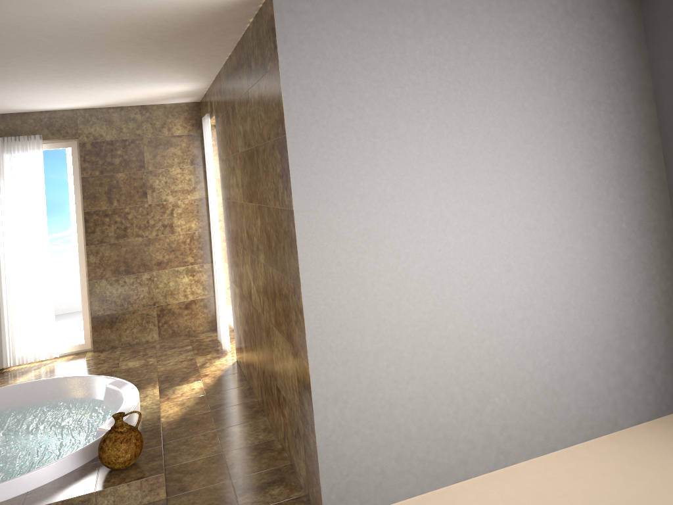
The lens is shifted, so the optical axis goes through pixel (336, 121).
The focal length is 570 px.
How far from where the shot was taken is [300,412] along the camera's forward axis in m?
2.87

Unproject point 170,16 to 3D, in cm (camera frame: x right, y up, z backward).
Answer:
(-89, 56, -305)

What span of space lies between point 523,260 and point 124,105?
4543mm

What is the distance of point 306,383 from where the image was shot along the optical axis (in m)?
2.70

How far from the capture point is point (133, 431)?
10.1 feet

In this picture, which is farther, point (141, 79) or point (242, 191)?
point (141, 79)

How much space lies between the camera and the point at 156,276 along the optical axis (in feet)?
19.8

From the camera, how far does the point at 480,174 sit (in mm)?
3036

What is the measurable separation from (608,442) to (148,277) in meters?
4.55

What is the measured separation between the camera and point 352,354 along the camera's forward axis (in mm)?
2706

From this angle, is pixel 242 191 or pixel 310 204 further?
pixel 242 191

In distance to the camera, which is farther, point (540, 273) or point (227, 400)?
point (227, 400)

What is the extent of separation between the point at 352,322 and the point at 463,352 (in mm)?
630

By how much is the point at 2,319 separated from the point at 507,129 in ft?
16.9

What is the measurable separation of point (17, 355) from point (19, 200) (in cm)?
149

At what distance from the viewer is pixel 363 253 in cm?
278

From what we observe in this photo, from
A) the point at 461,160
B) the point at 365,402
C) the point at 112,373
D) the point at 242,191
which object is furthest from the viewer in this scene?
the point at 112,373

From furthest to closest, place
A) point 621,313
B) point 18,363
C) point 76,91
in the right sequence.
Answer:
point 18,363 > point 76,91 > point 621,313

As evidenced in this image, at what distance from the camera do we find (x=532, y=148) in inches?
124

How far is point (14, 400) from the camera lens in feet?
14.1

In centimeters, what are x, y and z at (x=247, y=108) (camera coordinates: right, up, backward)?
(-57, 8, -363)

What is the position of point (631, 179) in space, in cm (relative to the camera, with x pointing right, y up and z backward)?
(175, -34, -336)

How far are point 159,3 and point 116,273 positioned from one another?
404 centimetres
